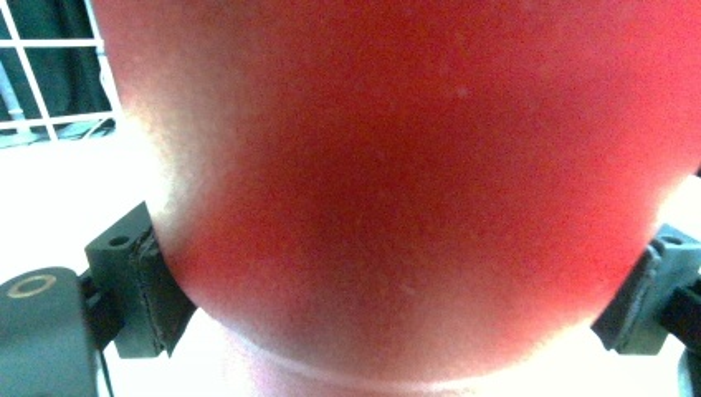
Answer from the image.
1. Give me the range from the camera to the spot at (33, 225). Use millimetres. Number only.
208
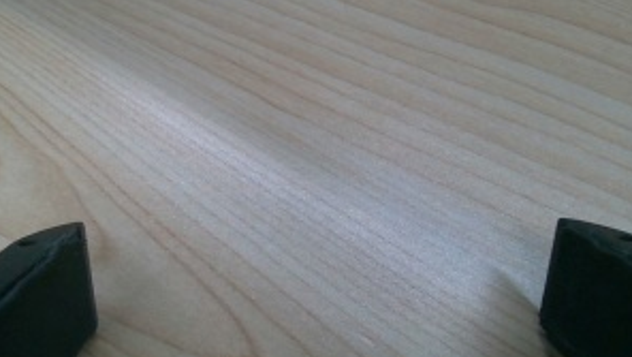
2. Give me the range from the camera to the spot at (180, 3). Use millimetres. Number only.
137
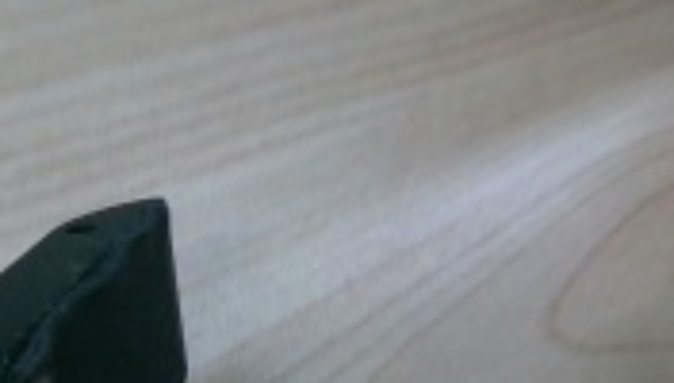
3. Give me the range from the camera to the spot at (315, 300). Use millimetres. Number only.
115
